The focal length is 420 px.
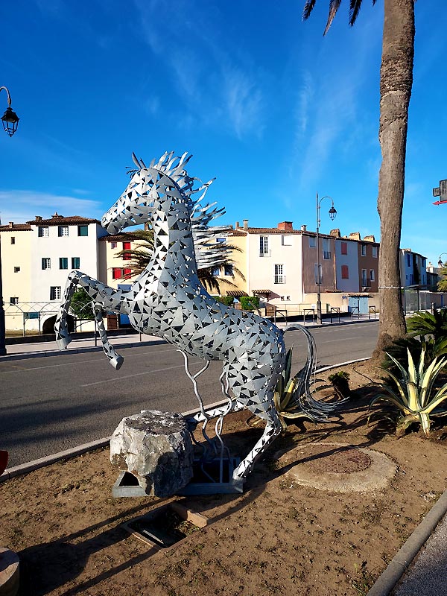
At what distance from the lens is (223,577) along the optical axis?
2885mm

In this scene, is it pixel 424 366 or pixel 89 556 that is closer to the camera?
pixel 89 556

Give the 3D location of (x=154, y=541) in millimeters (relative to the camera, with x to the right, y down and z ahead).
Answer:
(-558, 1969, 3379)

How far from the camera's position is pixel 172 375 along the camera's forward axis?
10.6 metres

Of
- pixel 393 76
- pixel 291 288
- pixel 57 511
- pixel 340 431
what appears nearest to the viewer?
pixel 57 511

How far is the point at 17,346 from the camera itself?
17.5 metres

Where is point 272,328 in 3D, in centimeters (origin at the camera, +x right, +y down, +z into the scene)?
(49, 30, 419)

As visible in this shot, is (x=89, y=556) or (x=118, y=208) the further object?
(x=118, y=208)

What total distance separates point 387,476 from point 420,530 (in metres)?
1.10

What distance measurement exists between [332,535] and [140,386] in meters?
6.56

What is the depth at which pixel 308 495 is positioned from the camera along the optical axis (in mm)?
4055

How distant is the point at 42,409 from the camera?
7.47 meters

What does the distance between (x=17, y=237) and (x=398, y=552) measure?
37.0 meters

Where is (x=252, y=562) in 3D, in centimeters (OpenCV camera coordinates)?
(21, 193, 304)

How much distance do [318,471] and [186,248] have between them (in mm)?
2804

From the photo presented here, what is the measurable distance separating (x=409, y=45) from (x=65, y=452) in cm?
1042

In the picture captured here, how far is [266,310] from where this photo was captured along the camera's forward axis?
32219mm

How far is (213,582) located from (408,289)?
41.8 metres

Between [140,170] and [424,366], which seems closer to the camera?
[140,170]

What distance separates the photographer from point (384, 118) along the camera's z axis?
30.8 feet

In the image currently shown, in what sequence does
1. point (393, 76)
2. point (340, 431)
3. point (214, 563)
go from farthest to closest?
point (393, 76)
point (340, 431)
point (214, 563)

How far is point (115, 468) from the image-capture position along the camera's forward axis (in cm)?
452

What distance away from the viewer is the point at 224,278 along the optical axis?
3650cm
